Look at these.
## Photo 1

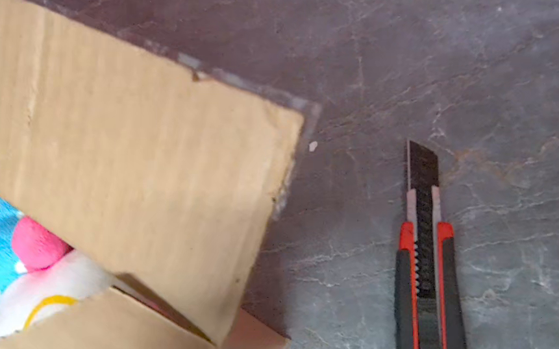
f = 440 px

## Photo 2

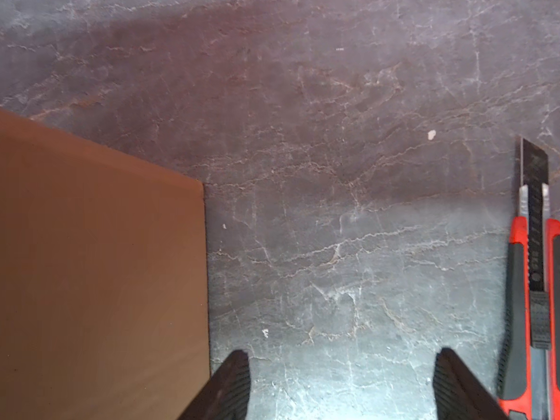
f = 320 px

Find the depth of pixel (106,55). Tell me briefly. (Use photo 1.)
Roughly 13.3 cm.
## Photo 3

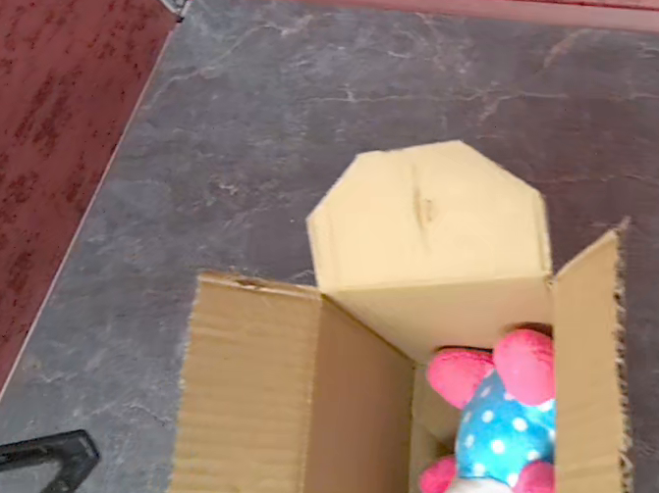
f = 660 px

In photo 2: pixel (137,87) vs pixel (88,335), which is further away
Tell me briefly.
That's pixel (137,87).
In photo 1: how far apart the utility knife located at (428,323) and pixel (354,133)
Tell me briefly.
~12.6 cm
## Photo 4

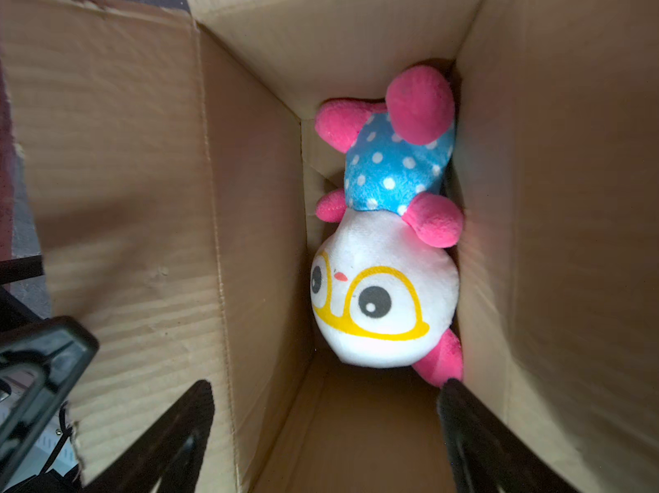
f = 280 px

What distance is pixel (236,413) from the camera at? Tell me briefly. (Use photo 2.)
Somewhere near 9.5 cm.
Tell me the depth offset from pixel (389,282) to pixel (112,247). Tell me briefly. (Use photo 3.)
34.5 cm more distance.
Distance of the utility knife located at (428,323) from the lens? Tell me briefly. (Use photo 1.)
It's 25.8 cm away.
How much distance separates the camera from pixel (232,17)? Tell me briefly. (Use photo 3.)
74.5 cm.
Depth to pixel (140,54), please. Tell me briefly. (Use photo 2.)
About 30.3 cm.
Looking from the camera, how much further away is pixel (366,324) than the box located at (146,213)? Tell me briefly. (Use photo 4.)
Pixel (366,324) is 7.3 cm farther back.
